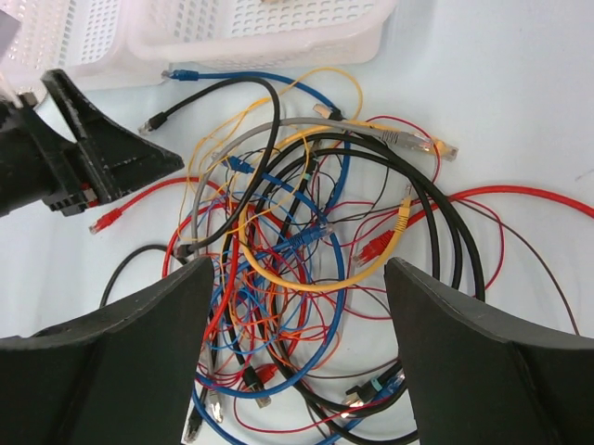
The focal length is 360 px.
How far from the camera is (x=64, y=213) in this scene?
1.027ft

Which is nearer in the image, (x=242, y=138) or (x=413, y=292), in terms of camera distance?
(x=413, y=292)

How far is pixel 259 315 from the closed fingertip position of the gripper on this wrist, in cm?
22.7

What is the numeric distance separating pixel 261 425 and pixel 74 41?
591 millimetres

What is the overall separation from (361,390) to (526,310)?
0.493ft

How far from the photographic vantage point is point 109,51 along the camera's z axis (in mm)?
356

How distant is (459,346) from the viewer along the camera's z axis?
3.15 inches

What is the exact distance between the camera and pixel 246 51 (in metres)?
0.292

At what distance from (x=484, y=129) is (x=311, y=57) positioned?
16.7 cm

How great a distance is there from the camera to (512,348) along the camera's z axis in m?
0.061

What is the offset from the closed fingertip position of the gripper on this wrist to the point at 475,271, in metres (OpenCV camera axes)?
(0.134, 0.018, 0.126)

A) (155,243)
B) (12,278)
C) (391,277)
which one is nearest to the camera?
(391,277)

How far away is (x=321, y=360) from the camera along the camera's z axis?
0.341m

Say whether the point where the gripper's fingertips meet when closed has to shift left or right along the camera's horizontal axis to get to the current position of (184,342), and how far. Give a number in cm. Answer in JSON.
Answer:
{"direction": "left", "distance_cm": 3.5}

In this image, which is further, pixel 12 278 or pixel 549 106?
pixel 12 278

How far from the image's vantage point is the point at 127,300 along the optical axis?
97 millimetres

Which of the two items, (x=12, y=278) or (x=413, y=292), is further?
(x=12, y=278)

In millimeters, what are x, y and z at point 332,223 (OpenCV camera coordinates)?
(30, -1, 347)

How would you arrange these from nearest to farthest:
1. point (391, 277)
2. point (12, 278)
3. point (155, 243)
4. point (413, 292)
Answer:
point (413, 292)
point (391, 277)
point (155, 243)
point (12, 278)

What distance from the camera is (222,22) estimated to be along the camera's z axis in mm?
425

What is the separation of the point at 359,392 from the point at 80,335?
0.945 ft

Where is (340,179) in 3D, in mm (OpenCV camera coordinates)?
(37, -44, 350)

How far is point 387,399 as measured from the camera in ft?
0.942

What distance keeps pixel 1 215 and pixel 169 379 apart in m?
0.253

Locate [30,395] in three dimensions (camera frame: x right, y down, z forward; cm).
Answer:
(-4.0, 2.5, 5.4)

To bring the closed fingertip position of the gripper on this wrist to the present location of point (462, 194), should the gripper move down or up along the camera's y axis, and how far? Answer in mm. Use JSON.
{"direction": "up", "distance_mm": 43}

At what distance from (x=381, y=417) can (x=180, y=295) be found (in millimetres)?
274
